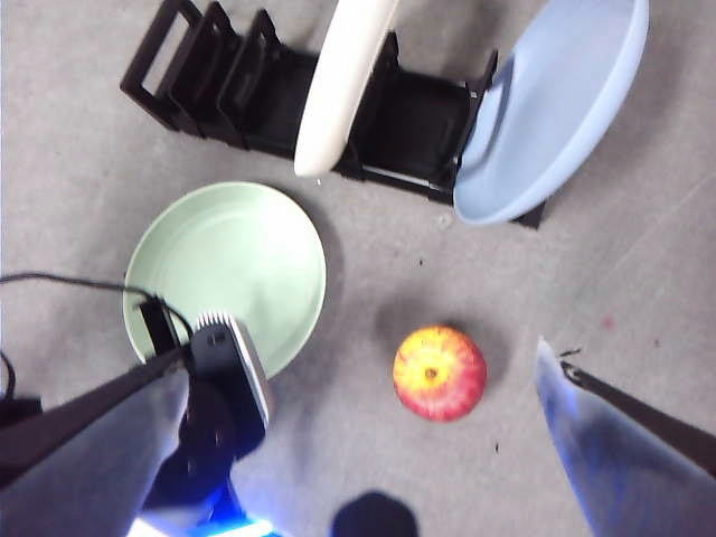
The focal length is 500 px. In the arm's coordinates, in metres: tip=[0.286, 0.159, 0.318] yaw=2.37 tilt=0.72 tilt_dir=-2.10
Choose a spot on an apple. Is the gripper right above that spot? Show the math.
Apple: pixel (441, 373)
Going straight down, the gripper lands at: (437, 414)
Offset right in the image: about 0.008 m
Offset up in the image: about 0.026 m
Image right, in the arm's axes = (cos(yaw), sin(yaw)) = (cos(2.37), sin(2.37)) = (-0.717, 0.697)
Image up, in the arm's axes = (-sin(yaw), cos(yaw)) = (-0.697, -0.717)
Move = offset right * image right + offset up * image up = 0.008 * (-0.717, 0.697) + 0.026 * (-0.697, -0.717) = (-0.024, -0.013) m
Goal = tip + move = (0.286, 0.159) + (-0.024, -0.013) = (0.262, 0.146) m
Length of the move = sqrt((-0.024)^2 + (-0.013)^2) = 0.027 m
Lined up (within 0.02 m)? 0.027 >= 0.02, so no
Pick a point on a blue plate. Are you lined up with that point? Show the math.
Blue plate: pixel (561, 106)
Going straight down, the gripper lands at: (437, 414)
Offset right in the image: about 0.098 m
Offset up in the image: about 0.199 m
Image right, in the arm's axes = (cos(yaw), sin(yaw)) = (cos(2.37), sin(2.37)) = (-0.717, 0.697)
Image up, in the arm's axes = (-sin(yaw), cos(yaw)) = (-0.697, -0.717)
Move = offset right * image right + offset up * image up = 0.098 * (-0.717, 0.697) + 0.199 * (-0.697, -0.717) = (-0.209, -0.074) m
Goal = tip + move = (0.286, 0.159) + (-0.209, -0.074) = (0.077, 0.085) m
Length of the move = sqrt((-0.209)^2 + (-0.074)^2) = 0.222 m
Lined up (within 0.02 m)? 0.222 >= 0.02, so no
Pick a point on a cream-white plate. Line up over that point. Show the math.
Cream-white plate: pixel (341, 77)
Going straight down, the gripper lands at: (437, 414)
Offset right in the image: about -0.042 m
Offset up in the image: about 0.195 m
Image right, in the arm's axes = (cos(yaw), sin(yaw)) = (cos(2.37), sin(2.37)) = (-0.717, 0.697)
Image up, in the arm's axes = (-sin(yaw), cos(yaw)) = (-0.697, -0.717)
Move = offset right * image right + offset up * image up = -0.042 * (-0.717, 0.697) + 0.195 * (-0.697, -0.717) = (-0.106, -0.169) m
Goal = tip + move = (0.286, 0.159) + (-0.106, -0.169) = (0.180, -0.010) m
Length of the move = sqrt((-0.106)^2 + (-0.169)^2) = 0.199 m
Already lined up (within 0.02 m)? 0.199 >= 0.02, so no
